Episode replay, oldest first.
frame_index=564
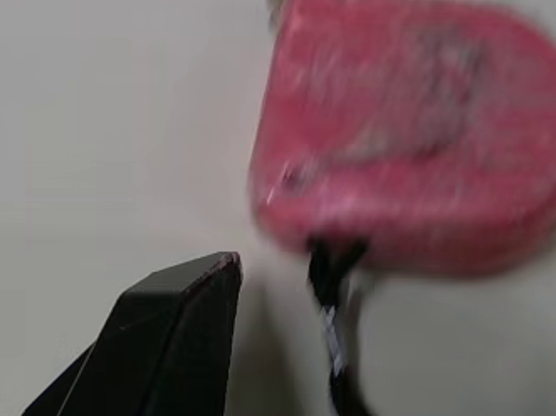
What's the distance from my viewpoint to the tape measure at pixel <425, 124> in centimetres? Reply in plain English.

11.2 centimetres from the camera.

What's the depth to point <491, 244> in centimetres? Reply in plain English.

Somewhere near 10.7 centimetres.

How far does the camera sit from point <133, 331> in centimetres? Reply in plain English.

Depth: 7.4 centimetres.

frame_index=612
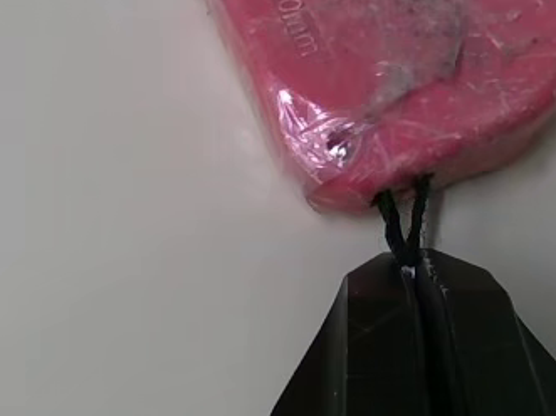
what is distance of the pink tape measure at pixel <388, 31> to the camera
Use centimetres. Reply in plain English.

About 9.8 centimetres.

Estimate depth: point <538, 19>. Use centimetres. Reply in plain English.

9.9 centimetres from the camera.

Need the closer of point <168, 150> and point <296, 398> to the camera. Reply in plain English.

Pretty sure it's point <296, 398>.

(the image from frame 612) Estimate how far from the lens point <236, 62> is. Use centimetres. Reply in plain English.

It's about 10.8 centimetres away.

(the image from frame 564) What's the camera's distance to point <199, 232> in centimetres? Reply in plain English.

Around 11.8 centimetres.

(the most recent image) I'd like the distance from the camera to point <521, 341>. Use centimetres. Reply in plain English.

I'd estimate 7.1 centimetres.

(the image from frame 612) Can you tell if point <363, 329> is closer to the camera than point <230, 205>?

Yes

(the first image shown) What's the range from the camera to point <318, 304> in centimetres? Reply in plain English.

Around 10.6 centimetres.

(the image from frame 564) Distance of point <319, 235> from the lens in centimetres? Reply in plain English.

10.7 centimetres from the camera.

